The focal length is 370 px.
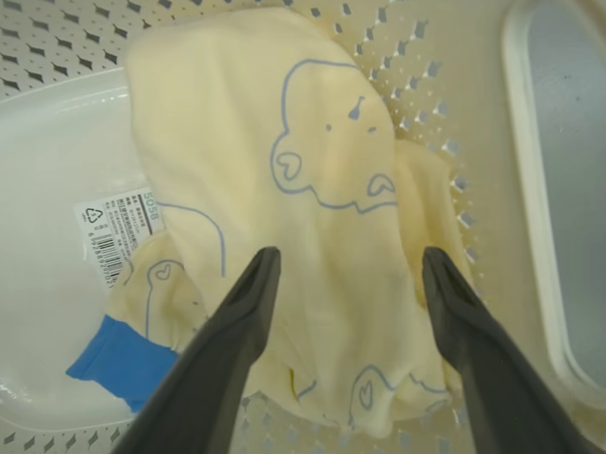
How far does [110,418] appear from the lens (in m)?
0.244

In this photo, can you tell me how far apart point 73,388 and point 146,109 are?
0.632ft

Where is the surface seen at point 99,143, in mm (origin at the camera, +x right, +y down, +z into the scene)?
(-111, -46, 215)

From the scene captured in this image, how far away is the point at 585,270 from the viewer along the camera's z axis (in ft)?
0.834

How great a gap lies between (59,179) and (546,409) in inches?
9.70

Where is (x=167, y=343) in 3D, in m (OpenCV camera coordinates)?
(-0.076, 0.067, 0.229)

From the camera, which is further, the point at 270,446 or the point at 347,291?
the point at 270,446

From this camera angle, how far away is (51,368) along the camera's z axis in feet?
0.808

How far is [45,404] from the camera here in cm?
25.0

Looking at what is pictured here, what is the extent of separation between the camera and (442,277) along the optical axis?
0.091 metres

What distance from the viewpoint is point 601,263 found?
25.4 cm

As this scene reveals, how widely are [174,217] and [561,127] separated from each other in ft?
0.827

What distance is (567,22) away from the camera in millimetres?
218

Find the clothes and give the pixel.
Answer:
(292, 167)

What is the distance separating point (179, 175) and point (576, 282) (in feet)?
0.919

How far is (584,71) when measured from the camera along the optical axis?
0.226 metres

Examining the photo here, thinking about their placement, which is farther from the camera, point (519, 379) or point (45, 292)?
point (45, 292)

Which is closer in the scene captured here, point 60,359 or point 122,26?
point 122,26
